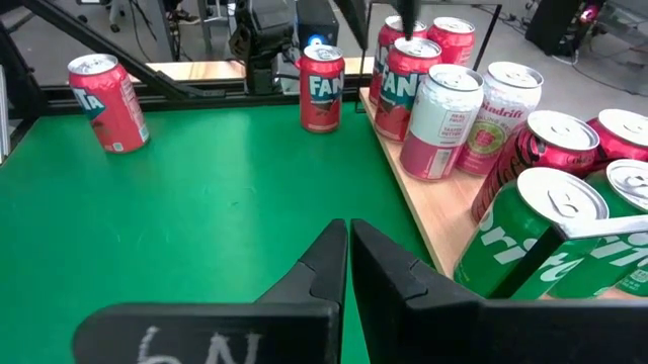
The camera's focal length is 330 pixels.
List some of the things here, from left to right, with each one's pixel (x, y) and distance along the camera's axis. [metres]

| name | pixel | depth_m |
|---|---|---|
| red Fanta can | [104, 91] | 0.396 |
| wooden shelf board | [178, 71] | 0.645 |
| red Fanta can | [322, 67] | 0.447 |
| red Fanta can | [408, 64] | 0.369 |
| wooden shelf board | [439, 209] | 0.362 |
| white and pink can | [447, 103] | 0.316 |
| red Fanta can | [456, 37] | 0.425 |
| white and pink can | [512, 91] | 0.325 |
| green soda can | [525, 207] | 0.206 |
| dark red soda can | [554, 140] | 0.256 |
| dark red soda can | [623, 133] | 0.267 |
| green soda can | [624, 184] | 0.221 |
| green soda can | [635, 284] | 0.280 |

